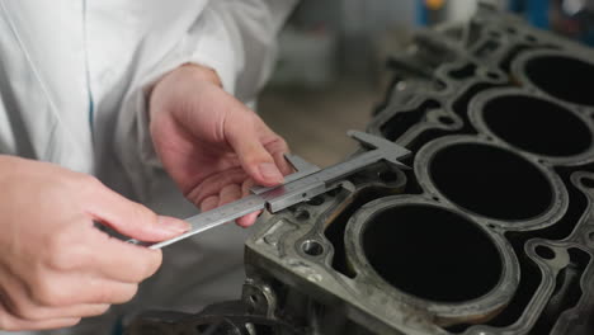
Q1. What distance is the vernier caliper near column 293, row 187 from the camera at? A rough figure will do.
A1. 55 cm

Q2. Is distance camera to the cylinder bore opening near column 432, row 253 smaller than 30 cm?
A2. no

Q3. Guess how far the spot at column 397, row 216 is from the lens. A rough figure will do.
A3. 55 cm

Q4. the depth at the spot at column 434, row 156? A rough figure will do.
A4. 59 cm

Q5. How far is the spot at column 244, row 147 from me, looking through this camera? A rough figure will do.
A5. 58 cm

Q6. How much distance separates the camera from the spot at column 56, row 154? A rough figure will do.
A6. 63 cm

Q7. In three-dimensional space, how far apart are the vernier caliper near column 293, row 187 and the cylinder bore opening near column 432, row 253? A rough figure will do.
A7. 10 cm

